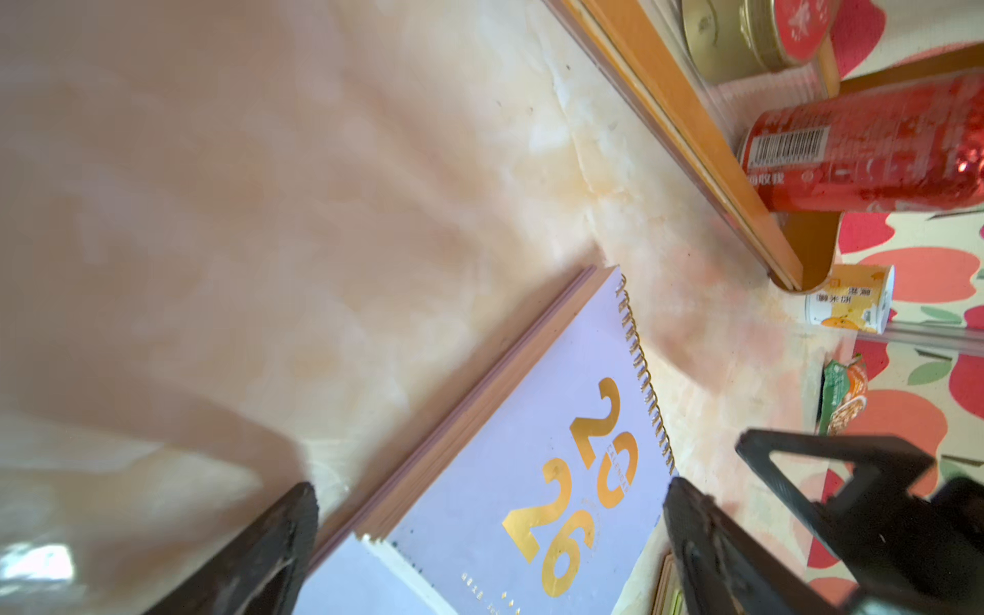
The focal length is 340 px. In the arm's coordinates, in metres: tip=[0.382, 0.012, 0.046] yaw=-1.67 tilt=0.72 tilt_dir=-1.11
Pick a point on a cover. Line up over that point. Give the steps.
Cover: at (478, 506)
Where the gripper would land: (449, 461)
Gap right in the picture ≈ 0.012 m
Gap up in the picture ≈ -0.020 m
Picture right, in the arm's axes = (cos(yaw), sin(yaw)) = (cos(-1.67), sin(-1.67)) = (-0.099, -0.995)
Picture up, in the arm's axes = (-sin(yaw), cos(yaw)) = (0.995, -0.099)
Move = gap right · picture right + gap up · picture up = 0.012 · (-0.099, -0.995) + (-0.020) · (0.995, -0.099) = (-0.021, -0.010) m
New position = tip + move = (0.382, 0.012) + (-0.021, -0.010) = (0.361, 0.002) m
Length of the move = √((-0.021)² + (-0.010)²) = 0.023 m
Lined up before the move (within 0.02 m)? 0.023 ≥ 0.02, so no
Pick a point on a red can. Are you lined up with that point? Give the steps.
Red can: at (863, 149)
Where the gripper would land: (449, 461)
Gap right in the picture ≈ 0.229 m
Gap up in the picture ≈ 0.116 m
Picture right, in the arm's axes = (cos(yaw), sin(yaw)) = (cos(-1.67), sin(-1.67)) = (-0.099, -0.995)
Picture up, in the arm's axes = (-sin(yaw), cos(yaw)) = (0.995, -0.099)
Move = gap right · picture right + gap up · picture up = 0.229 · (-0.099, -0.995) + 0.116 · (0.995, -0.099) = (0.093, -0.239) m
New position = tip + move = (0.382, 0.012) + (0.093, -0.239) = (0.475, -0.227) m
Length of the move = √(0.093² + (-0.239)²) = 0.256 m
Lined up (within 0.02 m)? 0.256 ≥ 0.02, so no
